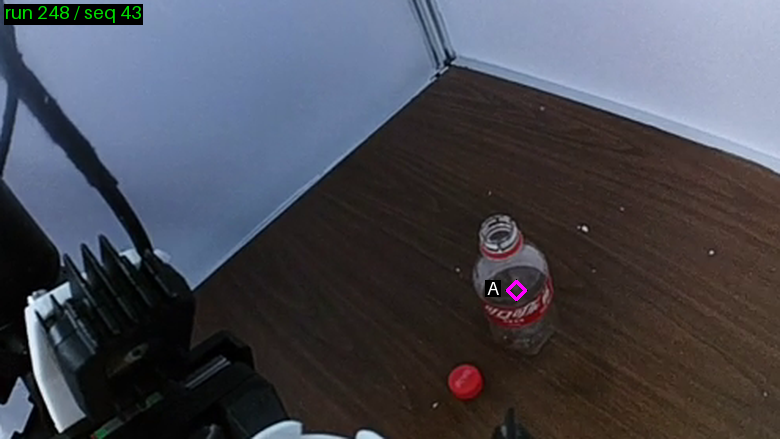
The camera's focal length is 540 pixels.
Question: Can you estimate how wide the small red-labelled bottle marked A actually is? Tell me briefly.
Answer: For the small red-labelled bottle marked A, the width is 2.2 inches.

